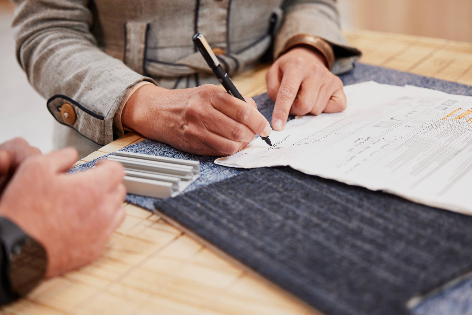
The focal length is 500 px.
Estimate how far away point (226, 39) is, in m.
0.716
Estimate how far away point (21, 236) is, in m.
0.345
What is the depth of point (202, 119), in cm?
49.4
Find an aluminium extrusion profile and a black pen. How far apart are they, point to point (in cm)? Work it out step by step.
Aluminium extrusion profile: at (156, 174), depth ≈ 44.6 cm
Black pen: at (219, 70), depth ≈ 49.9 cm
Difference across the image ≈ 11.5 cm
Depth difference = 49.9 − 44.6 = 5.3 cm
Distance = √(difference across the image² + depth difference²) = √(11.5² + 5.3²) = 12.7 cm
